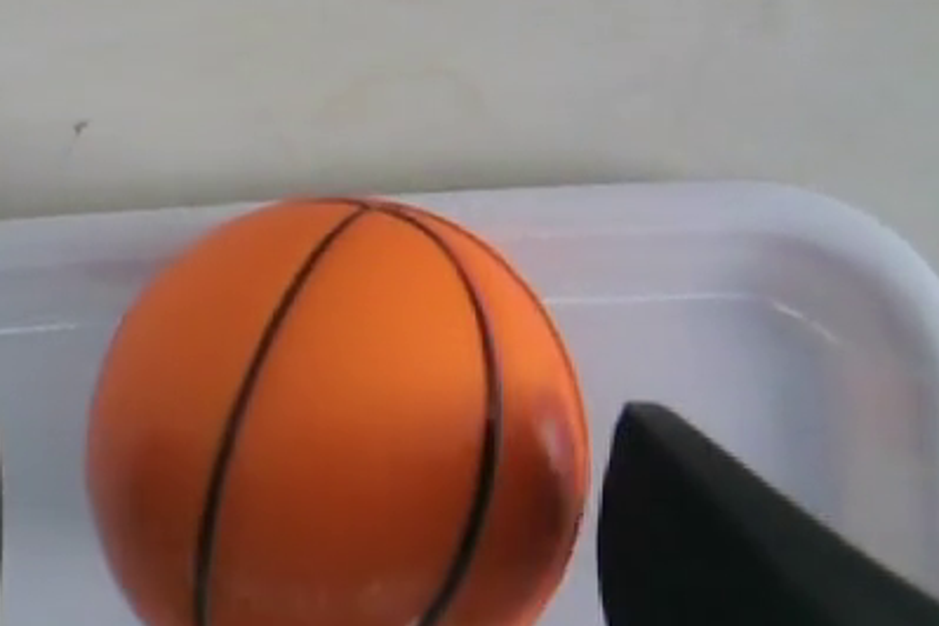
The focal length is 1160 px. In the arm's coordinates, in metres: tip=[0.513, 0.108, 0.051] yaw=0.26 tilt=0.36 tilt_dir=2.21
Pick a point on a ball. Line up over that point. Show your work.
Ball: pixel (340, 455)
Where the gripper would land: (301, 491)
Gap right in the image: about 0.004 m
Gap up in the image: about 0.006 m
Image right, in the arm's axes = (cos(yaw), sin(yaw)) = (cos(0.26), sin(0.26)) = (0.966, 0.257)
Image up, in the arm's axes = (-sin(yaw), cos(yaw)) = (-0.257, 0.966)
Move = gap right * image right + gap up * image up = 0.004 * (0.966, 0.257) + 0.006 * (-0.257, 0.966) = (0.002, 0.007) m
Goal = tip + move = (0.513, 0.108) + (0.002, 0.007) = (0.515, 0.115) m
Length of the move = sqrt(0.002^2 + 0.007^2) = 0.007 m
Lined up to begin with (within 0.02 m)? 0.007 < 0.02, so yes
